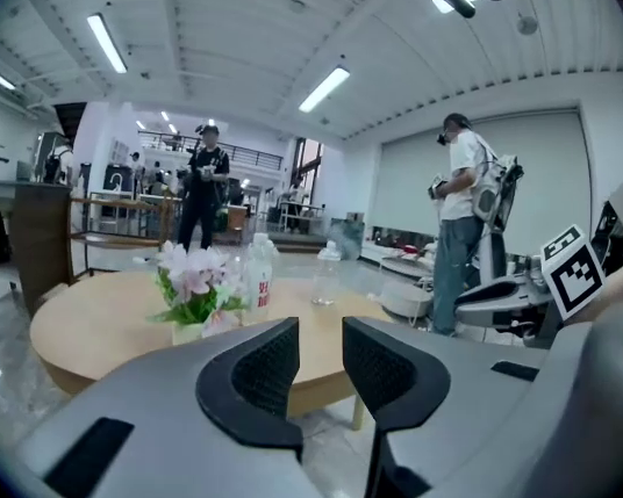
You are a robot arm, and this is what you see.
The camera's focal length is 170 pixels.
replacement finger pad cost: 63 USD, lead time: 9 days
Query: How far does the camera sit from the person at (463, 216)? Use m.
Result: Around 0.8 metres.
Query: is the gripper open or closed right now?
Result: Open, at least partly
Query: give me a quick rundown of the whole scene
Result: A gripper with black fingers faces a round light-wood table holding pink and white flowers and clear bottles. Two people wearing headgear stand beyond it holding devices, one in dark clothes and one in a white T-shirt with gear on his back. It's a large bright indoor space with strip lights, a railing at the back and more people in the background.
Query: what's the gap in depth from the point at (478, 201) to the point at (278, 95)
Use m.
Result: Around 1.7 metres.
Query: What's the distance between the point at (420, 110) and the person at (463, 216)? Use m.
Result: Around 2.7 metres.
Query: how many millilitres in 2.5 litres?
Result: 2500 mL
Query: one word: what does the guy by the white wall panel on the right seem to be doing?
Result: Teleoperating
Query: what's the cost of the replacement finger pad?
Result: The replacement finger pad costs 63 USD.
